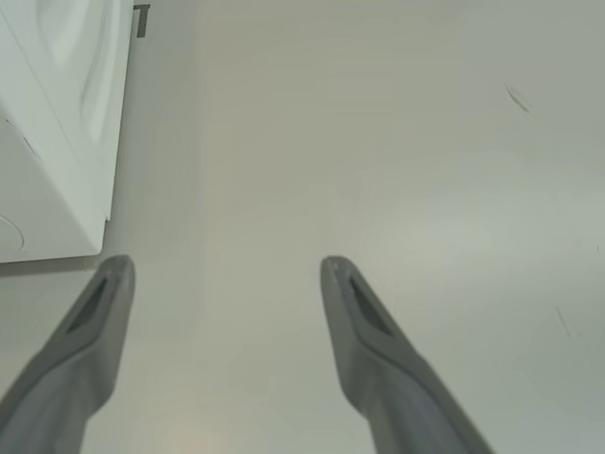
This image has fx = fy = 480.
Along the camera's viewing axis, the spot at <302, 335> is 42.2cm out.
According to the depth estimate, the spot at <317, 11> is 72.6cm from the camera.
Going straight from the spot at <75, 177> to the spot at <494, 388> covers 38.3cm.
